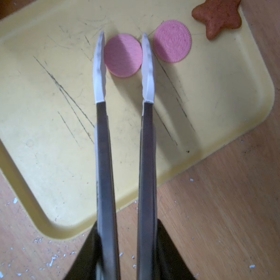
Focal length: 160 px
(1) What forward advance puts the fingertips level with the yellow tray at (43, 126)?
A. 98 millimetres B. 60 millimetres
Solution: A.
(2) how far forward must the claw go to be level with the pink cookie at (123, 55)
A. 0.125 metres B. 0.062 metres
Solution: A.
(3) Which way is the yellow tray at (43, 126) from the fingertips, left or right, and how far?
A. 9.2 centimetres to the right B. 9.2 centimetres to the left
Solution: B.
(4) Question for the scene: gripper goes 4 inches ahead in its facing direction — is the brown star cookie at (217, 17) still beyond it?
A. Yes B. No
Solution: A.
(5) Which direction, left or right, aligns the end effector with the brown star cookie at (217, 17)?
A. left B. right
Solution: B.
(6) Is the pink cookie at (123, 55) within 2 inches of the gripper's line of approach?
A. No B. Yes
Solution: A.
